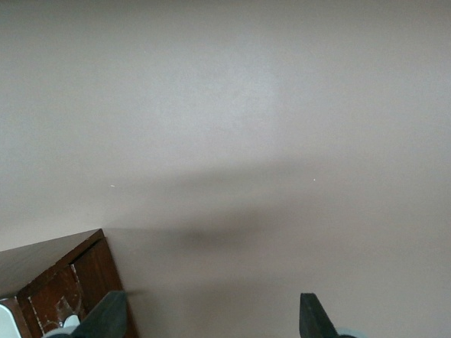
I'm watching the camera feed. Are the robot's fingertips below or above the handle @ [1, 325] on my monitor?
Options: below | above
above

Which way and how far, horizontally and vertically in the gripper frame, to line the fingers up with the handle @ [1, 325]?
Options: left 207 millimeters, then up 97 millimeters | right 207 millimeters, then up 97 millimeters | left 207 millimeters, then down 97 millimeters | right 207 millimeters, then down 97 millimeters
left 207 millimeters, then down 97 millimeters

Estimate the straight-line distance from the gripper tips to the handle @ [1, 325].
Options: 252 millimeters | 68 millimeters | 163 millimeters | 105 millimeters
252 millimeters

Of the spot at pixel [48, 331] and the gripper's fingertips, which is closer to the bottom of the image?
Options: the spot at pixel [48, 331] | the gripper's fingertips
the spot at pixel [48, 331]

